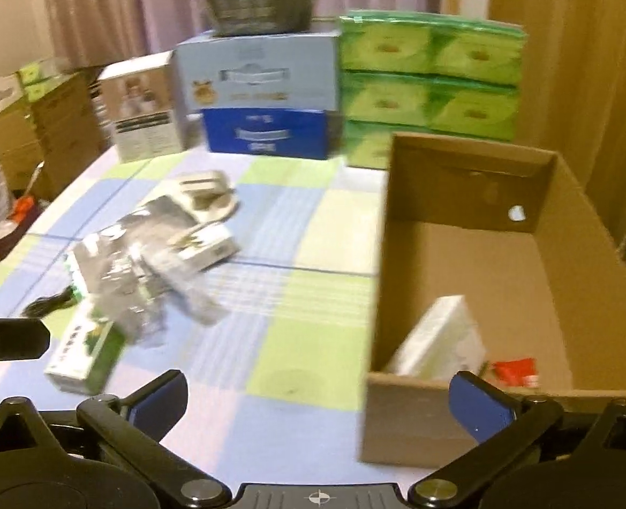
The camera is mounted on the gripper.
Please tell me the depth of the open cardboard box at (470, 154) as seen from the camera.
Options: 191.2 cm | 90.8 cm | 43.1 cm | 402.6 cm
43.1 cm
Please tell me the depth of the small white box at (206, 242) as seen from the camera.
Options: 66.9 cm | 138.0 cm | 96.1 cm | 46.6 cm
46.6 cm
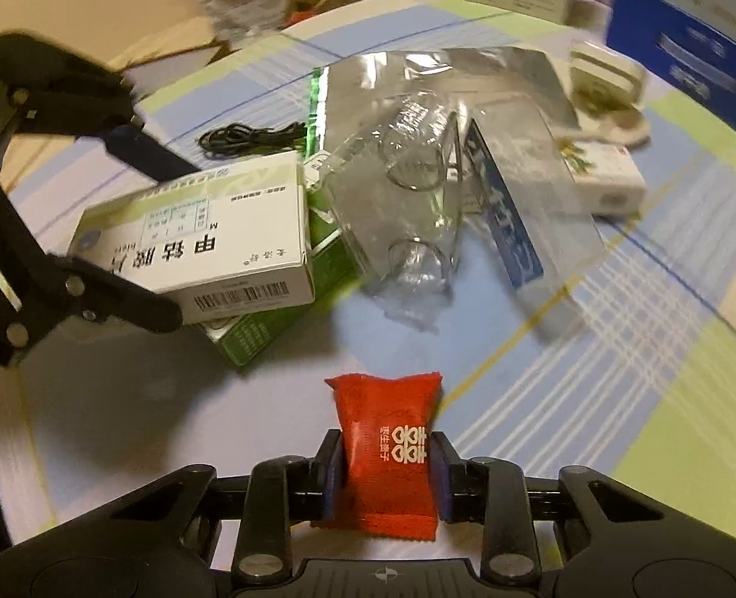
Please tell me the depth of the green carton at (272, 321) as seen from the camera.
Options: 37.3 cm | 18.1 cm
18.1 cm
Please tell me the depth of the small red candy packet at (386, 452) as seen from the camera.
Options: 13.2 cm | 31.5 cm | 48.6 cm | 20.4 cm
13.2 cm
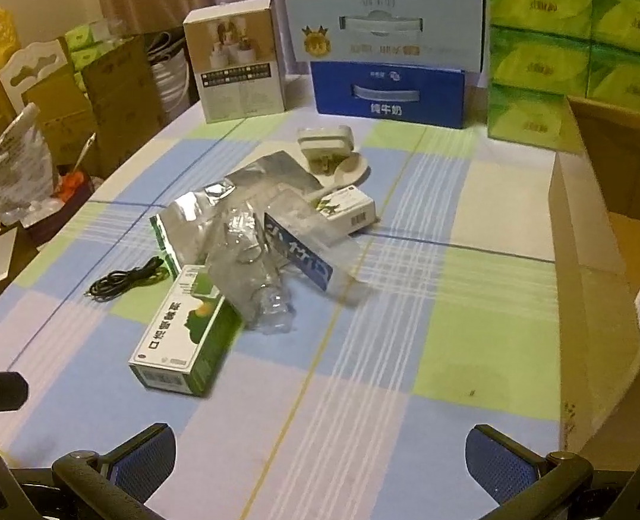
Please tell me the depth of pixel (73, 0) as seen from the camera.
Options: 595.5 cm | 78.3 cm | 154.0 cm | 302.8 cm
154.0 cm
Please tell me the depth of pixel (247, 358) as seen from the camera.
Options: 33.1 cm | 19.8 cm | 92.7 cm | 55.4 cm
33.1 cm
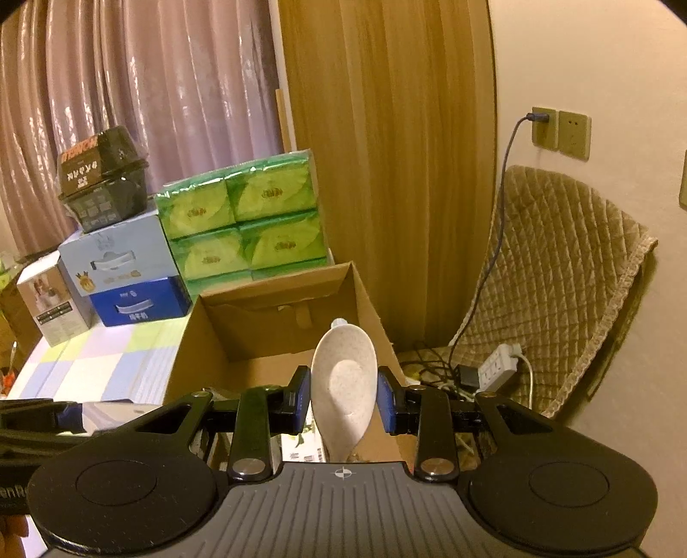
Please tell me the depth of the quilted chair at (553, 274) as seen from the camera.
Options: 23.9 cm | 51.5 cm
51.5 cm
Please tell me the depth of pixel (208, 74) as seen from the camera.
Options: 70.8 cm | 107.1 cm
107.1 cm
